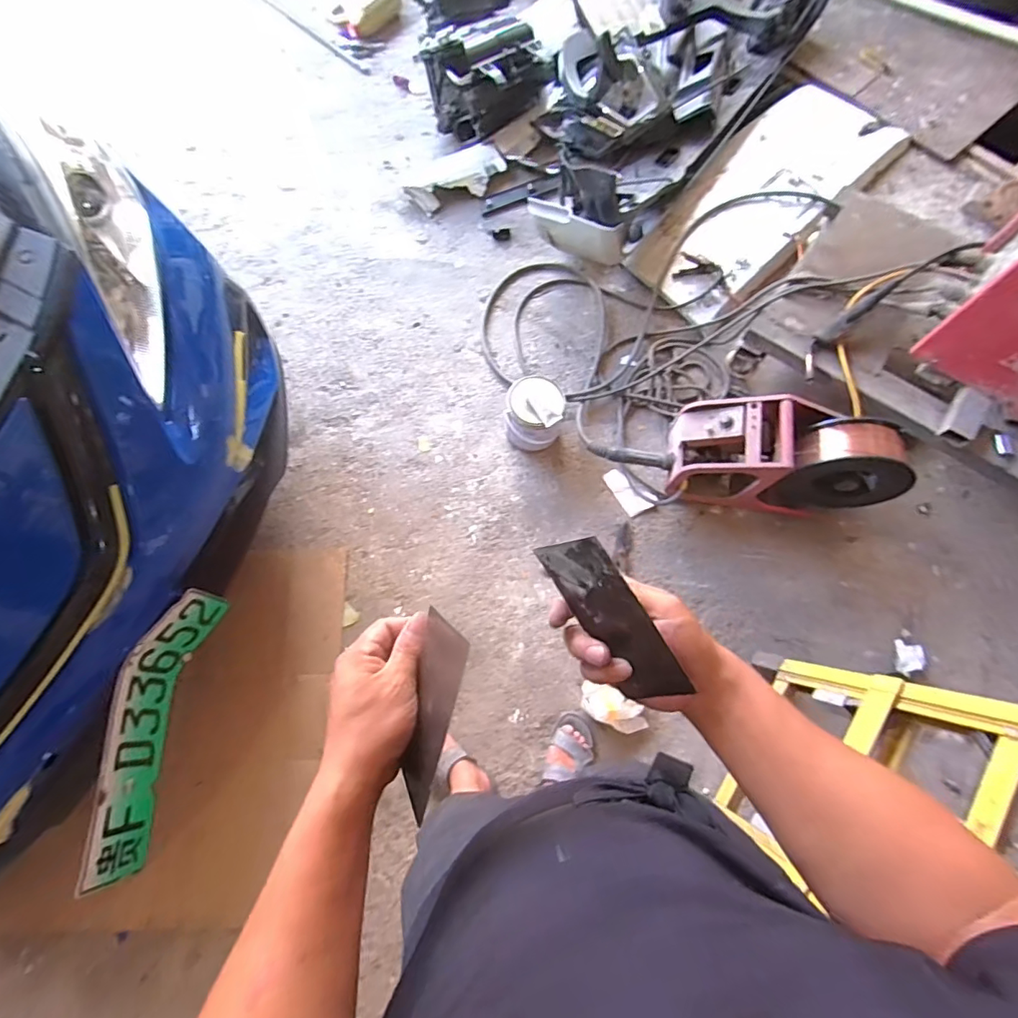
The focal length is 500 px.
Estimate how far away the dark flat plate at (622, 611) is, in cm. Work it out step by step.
Edge pixels: (563, 542), (659, 696)
Actual span ~ 13.3 cm
Span in pixels = sqrt((659 - 563)**2 + (696 - 542)**2) = 181 px
Distance from the camera = focal length * actual span / span in pixels = 500 * 13.3 / 181 = 36.7 cm
